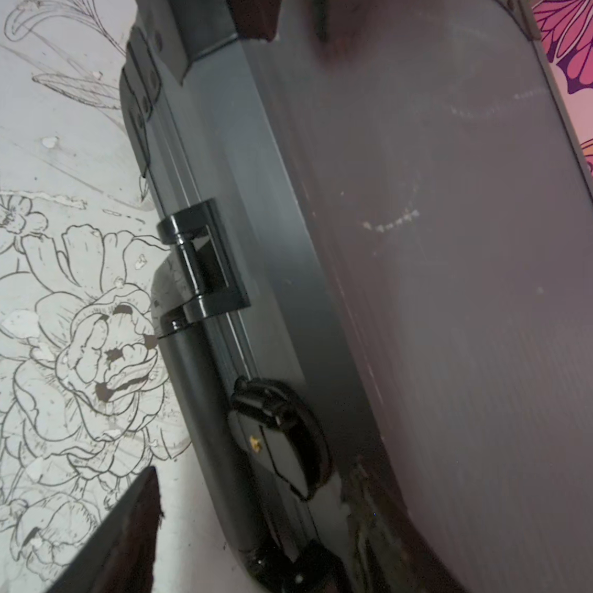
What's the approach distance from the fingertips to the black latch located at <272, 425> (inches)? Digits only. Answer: 0.6
